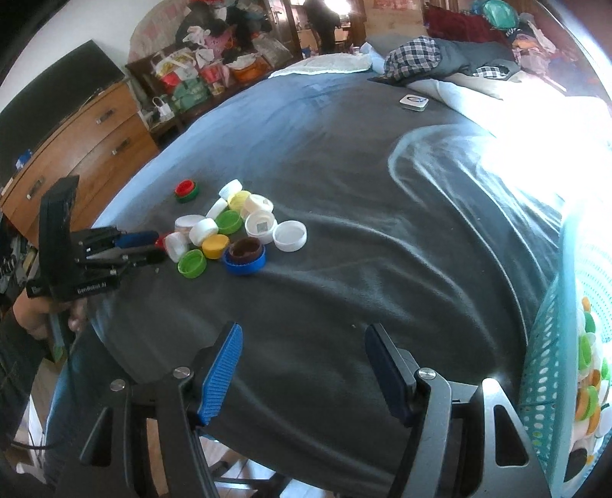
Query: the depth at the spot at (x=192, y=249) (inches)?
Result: 9.6 inches
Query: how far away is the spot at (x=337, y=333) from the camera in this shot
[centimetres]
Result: 17.1 centimetres
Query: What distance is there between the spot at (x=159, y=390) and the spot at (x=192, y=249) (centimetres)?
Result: 20.7 centimetres
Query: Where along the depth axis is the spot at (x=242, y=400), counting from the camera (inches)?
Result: 6.0 inches
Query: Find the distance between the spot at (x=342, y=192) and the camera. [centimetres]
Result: 26.9 centimetres
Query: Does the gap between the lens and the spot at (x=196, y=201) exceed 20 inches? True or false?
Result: false
